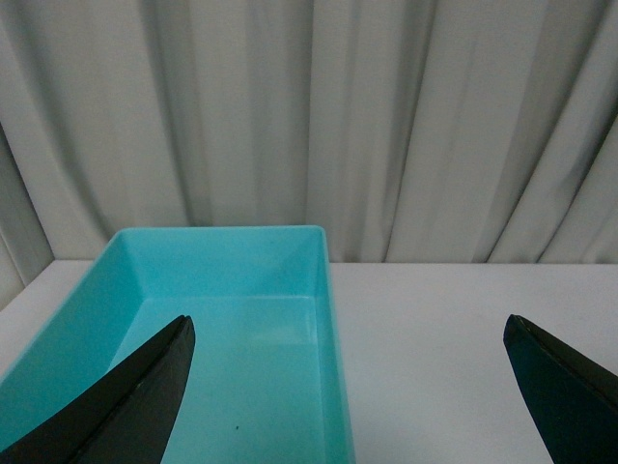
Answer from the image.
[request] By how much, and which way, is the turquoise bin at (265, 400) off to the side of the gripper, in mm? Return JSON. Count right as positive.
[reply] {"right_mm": -50}
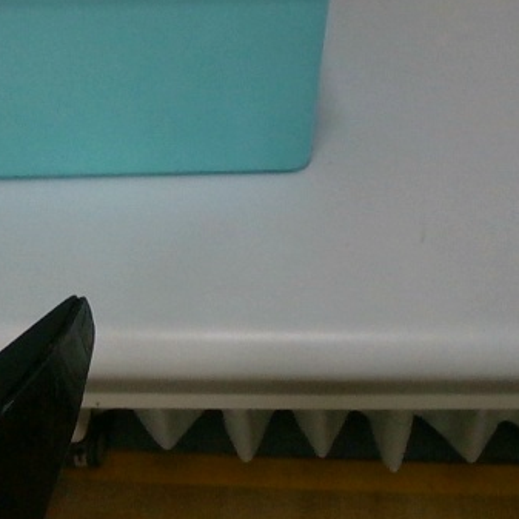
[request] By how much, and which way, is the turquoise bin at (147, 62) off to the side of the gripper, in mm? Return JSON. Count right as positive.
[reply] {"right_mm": -69}
